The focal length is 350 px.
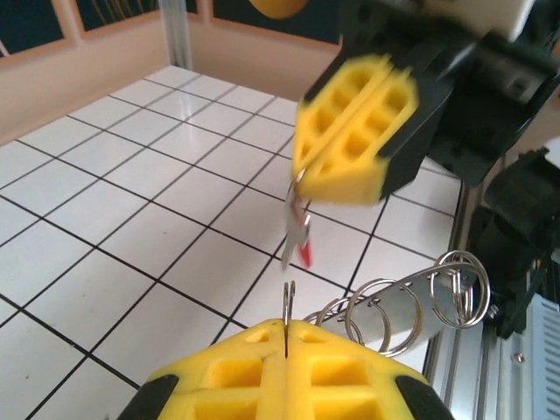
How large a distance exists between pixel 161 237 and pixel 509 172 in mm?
416

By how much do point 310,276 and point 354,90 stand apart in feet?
0.98

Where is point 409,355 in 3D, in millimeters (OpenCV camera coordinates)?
(136, 148, 355)

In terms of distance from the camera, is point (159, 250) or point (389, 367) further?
point (159, 250)

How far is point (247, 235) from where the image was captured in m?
0.46

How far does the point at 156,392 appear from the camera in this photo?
0.06 meters

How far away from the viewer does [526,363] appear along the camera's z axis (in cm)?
35.5

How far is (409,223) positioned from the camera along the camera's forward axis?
1.621 feet

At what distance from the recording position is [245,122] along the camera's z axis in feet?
2.19

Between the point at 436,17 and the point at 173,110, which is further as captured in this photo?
the point at 173,110

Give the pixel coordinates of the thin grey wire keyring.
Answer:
[289, 304]

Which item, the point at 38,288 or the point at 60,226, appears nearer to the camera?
the point at 38,288

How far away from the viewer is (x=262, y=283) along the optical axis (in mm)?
408

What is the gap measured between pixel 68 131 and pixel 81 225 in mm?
250

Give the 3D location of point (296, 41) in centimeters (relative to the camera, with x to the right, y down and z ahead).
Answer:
(3.8, -36.1, 73.0)

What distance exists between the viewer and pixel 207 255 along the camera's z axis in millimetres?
434

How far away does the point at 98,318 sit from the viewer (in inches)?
14.33

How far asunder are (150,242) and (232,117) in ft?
1.09
